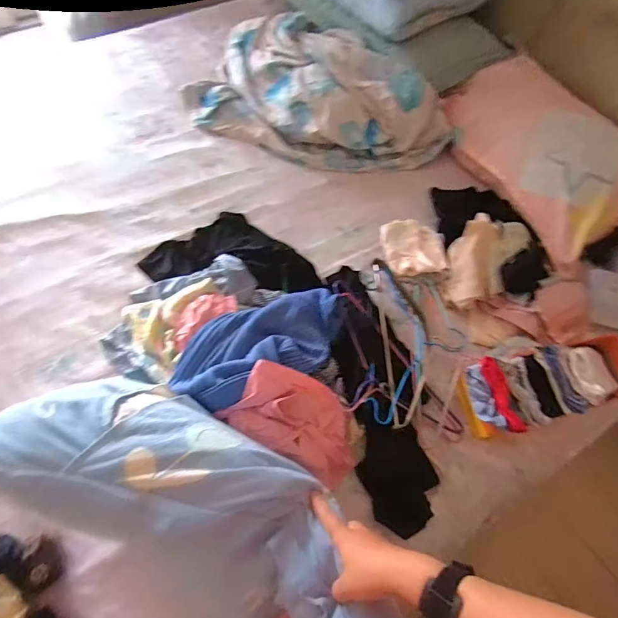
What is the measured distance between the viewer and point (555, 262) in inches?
44.71

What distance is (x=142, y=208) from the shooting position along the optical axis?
1.151 metres

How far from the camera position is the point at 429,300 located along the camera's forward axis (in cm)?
104.7

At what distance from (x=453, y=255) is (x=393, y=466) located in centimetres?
53.2

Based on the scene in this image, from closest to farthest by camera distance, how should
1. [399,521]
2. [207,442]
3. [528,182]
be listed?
1. [207,442]
2. [399,521]
3. [528,182]

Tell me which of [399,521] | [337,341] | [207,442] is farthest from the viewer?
[337,341]

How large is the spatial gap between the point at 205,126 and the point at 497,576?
1613mm

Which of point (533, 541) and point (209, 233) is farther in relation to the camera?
point (533, 541)

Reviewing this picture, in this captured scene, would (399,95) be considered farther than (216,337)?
Yes

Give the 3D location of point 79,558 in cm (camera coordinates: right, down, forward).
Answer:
(-40.0, 43.5, 70.3)

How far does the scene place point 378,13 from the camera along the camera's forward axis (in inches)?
48.17

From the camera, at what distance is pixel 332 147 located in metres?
1.243

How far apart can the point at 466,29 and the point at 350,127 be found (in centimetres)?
51.7

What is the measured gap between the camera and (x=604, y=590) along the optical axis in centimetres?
119.6

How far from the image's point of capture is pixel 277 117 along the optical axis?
1.224 metres

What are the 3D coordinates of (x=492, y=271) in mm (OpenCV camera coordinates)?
(438, -89, 1016)

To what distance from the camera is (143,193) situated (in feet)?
3.817

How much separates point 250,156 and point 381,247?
471mm

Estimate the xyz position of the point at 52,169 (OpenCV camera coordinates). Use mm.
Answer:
(-711, -385, 1156)

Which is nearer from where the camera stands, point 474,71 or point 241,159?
point 241,159

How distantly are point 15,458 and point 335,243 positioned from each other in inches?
33.57

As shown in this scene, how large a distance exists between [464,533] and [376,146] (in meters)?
1.027

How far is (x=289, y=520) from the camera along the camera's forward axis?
1.750 ft
